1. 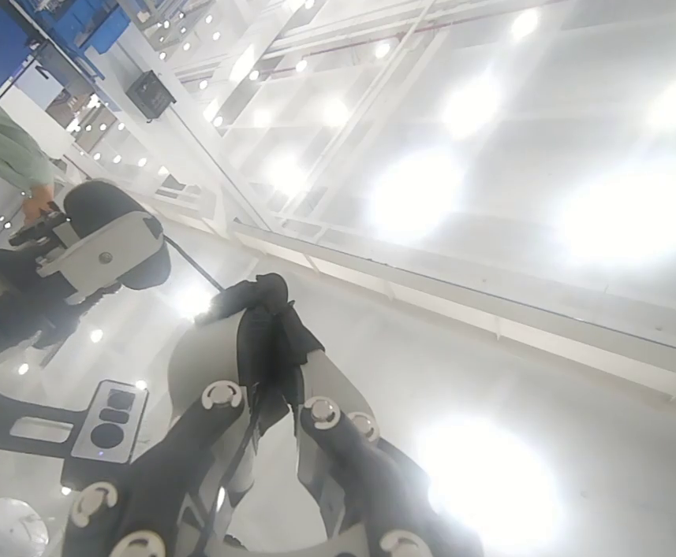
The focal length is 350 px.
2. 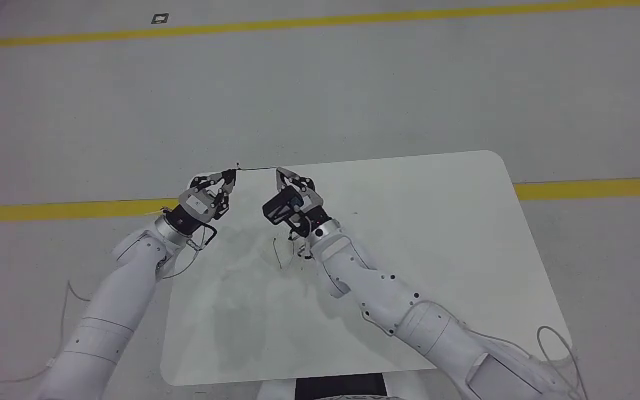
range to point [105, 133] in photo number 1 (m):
5.89
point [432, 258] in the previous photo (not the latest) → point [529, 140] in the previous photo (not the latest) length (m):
1.50
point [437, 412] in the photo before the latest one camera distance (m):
4.07
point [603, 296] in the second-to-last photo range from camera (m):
3.58
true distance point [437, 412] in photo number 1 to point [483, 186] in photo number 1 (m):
2.54
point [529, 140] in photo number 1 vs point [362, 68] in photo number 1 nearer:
point [529, 140] in photo number 1
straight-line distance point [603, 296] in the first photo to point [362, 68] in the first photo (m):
4.44
